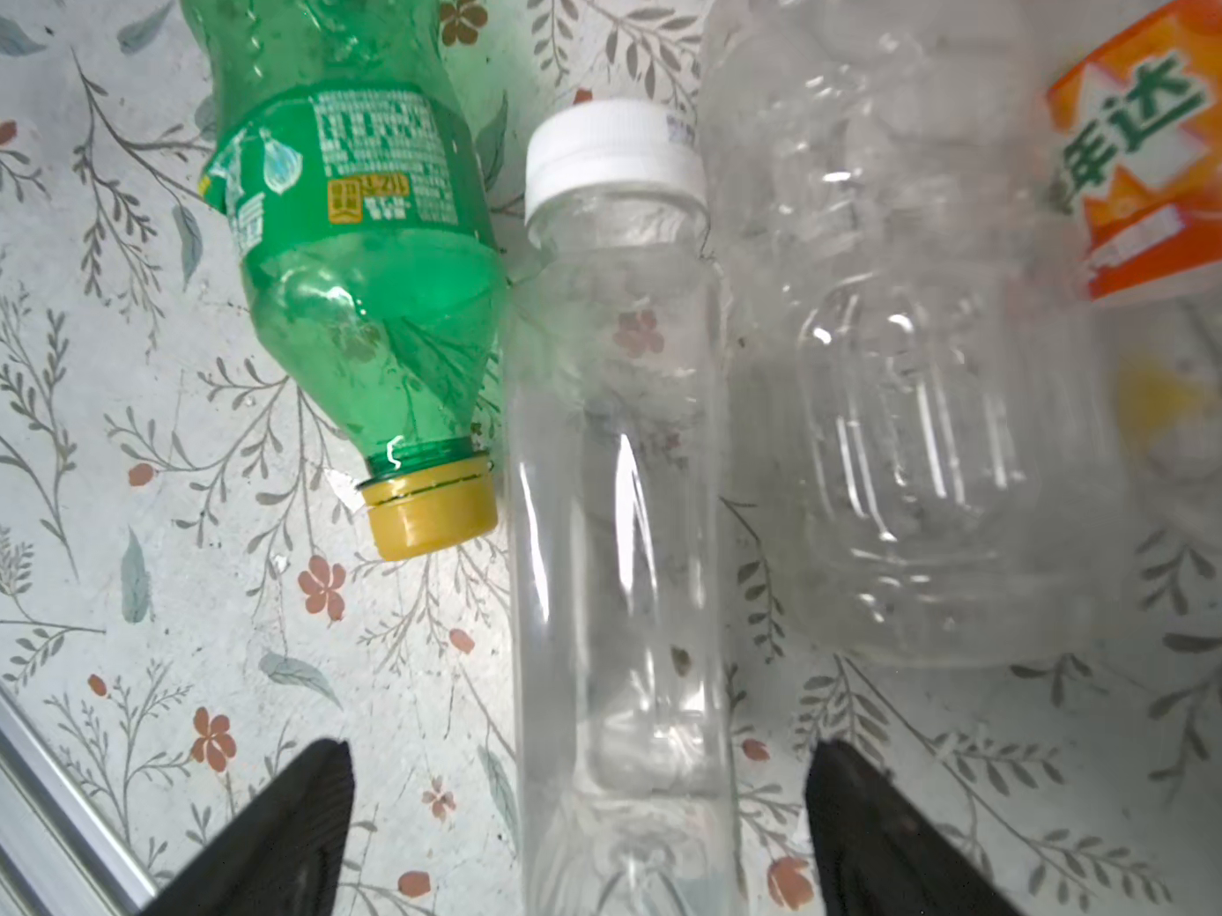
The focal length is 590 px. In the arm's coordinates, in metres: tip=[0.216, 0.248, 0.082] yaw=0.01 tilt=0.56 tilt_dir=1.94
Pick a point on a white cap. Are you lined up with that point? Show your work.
White cap: at (608, 142)
Going straight down, the gripper lands at: (631, 643)
Offset right in the picture ≈ 0.003 m
Offset up in the picture ≈ 0.106 m
Picture right, in the arm's axes = (cos(yaw), sin(yaw)) = (cos(0.01), sin(0.01)) = (1.000, 0.010)
Picture up, in the arm's axes = (-sin(yaw), cos(yaw)) = (-0.010, 1.000)
Move = offset right × picture right + offset up × picture up = 0.003 × (1.000, 0.010) + 0.106 × (-0.010, 1.000) = (0.002, 0.106) m
Target = tip + move = (0.216, 0.248) + (0.002, 0.106) = (0.218, 0.354) m
Distance to move = √(0.002² + 0.106²) = 0.106 m
Lined up (within 0.02 m)? 0.106 ≥ 0.02, so no
